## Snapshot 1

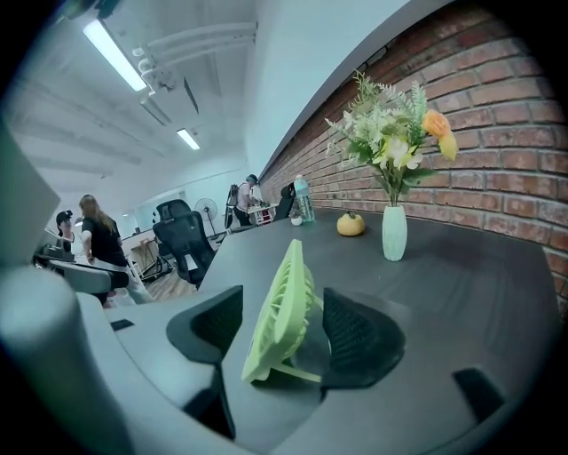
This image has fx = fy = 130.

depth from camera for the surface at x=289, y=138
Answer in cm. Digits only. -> 113.9
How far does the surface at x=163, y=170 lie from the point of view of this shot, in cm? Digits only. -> 337.3
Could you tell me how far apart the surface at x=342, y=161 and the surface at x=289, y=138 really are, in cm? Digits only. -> 65.4
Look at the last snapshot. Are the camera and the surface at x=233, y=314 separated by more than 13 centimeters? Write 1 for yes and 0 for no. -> 0
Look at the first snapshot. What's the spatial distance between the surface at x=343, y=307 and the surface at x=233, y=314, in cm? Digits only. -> 6.9
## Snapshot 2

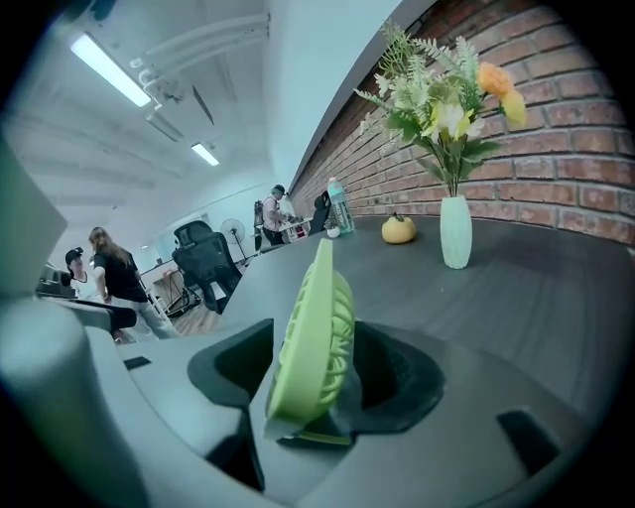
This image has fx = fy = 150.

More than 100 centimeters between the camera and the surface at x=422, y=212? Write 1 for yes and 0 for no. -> 0
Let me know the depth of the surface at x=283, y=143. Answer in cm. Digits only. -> 188.9
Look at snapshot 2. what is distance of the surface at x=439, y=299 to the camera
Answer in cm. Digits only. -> 17.7
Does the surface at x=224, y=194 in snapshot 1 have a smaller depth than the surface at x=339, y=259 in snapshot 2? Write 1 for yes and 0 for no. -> 0
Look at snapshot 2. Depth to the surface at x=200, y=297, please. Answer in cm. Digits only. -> 259.3
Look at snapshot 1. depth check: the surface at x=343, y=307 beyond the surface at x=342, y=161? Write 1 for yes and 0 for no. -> 0
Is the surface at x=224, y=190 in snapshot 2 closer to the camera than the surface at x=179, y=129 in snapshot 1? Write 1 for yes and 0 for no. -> 0
